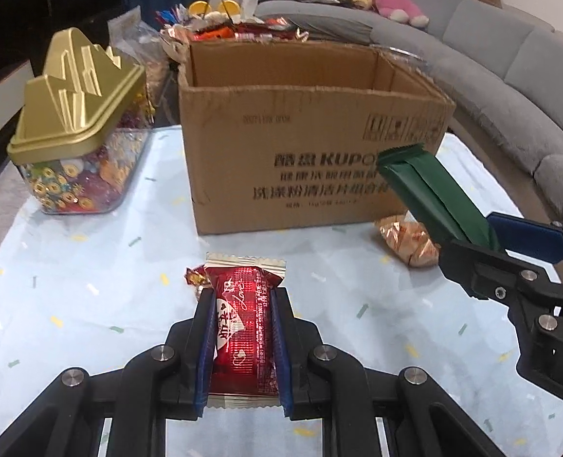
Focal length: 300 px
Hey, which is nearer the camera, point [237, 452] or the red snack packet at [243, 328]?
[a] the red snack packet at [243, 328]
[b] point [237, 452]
[a] the red snack packet at [243, 328]
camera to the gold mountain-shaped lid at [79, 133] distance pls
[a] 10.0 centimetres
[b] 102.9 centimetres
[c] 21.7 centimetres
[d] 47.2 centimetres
[c] 21.7 centimetres
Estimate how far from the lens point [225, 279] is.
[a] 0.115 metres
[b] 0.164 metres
[a] 0.115 metres
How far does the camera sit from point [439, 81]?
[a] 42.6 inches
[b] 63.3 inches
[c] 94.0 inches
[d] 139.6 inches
[a] 42.6 inches
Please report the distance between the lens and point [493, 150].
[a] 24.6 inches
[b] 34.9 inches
[b] 34.9 inches
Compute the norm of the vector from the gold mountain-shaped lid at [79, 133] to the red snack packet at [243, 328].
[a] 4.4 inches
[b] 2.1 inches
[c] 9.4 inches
[c] 9.4 inches
